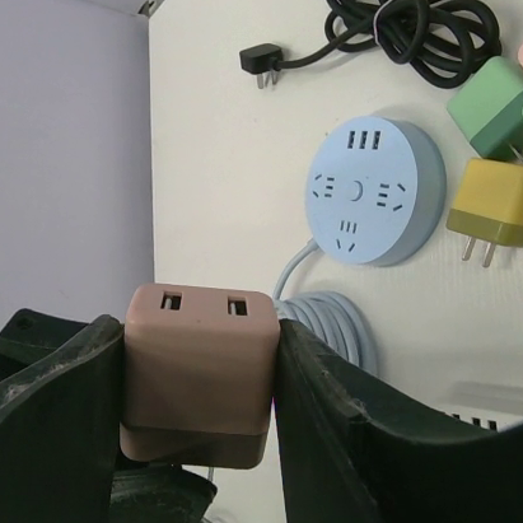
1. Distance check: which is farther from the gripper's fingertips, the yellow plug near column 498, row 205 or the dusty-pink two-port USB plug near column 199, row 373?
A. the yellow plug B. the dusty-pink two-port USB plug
A
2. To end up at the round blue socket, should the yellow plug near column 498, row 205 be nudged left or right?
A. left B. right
A
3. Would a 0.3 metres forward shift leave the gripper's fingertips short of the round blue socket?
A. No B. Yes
A
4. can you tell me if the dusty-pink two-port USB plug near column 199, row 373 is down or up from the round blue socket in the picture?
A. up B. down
B
